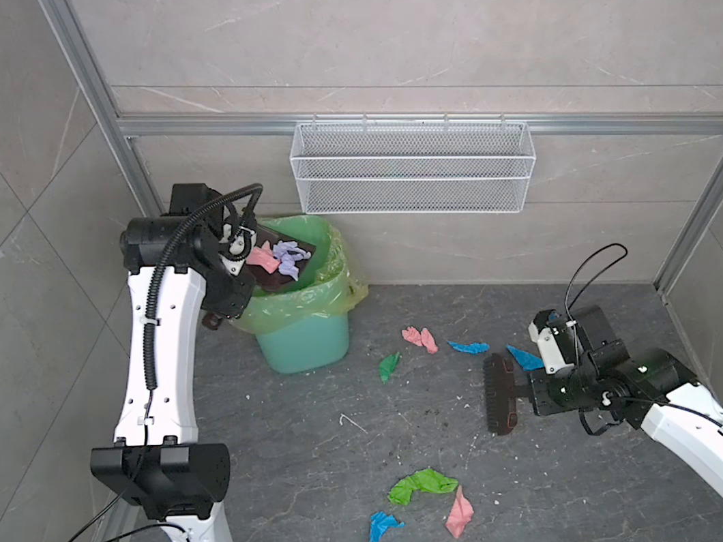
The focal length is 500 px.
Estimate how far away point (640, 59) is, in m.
0.87
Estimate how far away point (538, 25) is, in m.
0.82
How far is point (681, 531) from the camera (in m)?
0.86
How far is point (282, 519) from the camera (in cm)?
87.6
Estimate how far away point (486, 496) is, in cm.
90.2
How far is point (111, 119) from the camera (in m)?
0.91
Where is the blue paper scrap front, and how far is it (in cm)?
(380, 522), 85.2 cm
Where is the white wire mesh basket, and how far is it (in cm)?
(333, 176), 95.5 cm
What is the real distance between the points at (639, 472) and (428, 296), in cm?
59.0
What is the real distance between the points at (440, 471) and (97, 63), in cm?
93.6
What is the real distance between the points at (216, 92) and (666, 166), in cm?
89.5
